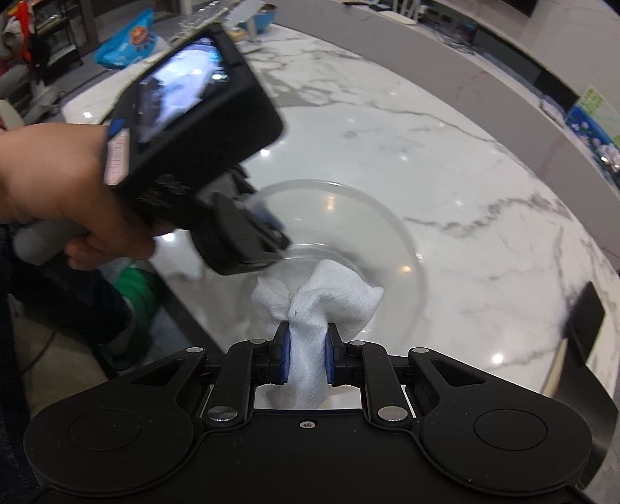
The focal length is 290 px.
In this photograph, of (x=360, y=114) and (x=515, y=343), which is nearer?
(x=515, y=343)

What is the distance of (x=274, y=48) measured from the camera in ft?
1.633

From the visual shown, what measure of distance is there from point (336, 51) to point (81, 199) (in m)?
0.627

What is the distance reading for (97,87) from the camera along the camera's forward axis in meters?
0.398

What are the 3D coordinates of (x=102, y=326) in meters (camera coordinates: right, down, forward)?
(-0.385, 0.122, 0.431)

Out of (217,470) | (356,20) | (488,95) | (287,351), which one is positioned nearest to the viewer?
(217,470)

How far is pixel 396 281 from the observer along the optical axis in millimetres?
281

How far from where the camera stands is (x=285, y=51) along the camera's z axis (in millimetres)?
494

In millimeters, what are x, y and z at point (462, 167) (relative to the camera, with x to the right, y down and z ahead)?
(234, -142, 381)

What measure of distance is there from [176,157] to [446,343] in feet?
0.899

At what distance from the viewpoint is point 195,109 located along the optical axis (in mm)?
86

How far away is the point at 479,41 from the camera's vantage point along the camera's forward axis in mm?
1014

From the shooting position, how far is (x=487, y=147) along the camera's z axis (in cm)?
42.3

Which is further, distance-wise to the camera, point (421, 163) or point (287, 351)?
point (421, 163)

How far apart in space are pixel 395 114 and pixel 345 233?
10.54 inches

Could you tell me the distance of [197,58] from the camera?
0.097 metres

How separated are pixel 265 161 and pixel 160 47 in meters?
0.538

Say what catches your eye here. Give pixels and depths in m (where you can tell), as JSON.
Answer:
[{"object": "bunched cloth", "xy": [322, 299], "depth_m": 0.132}, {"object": "bowl", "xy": [349, 217]}]
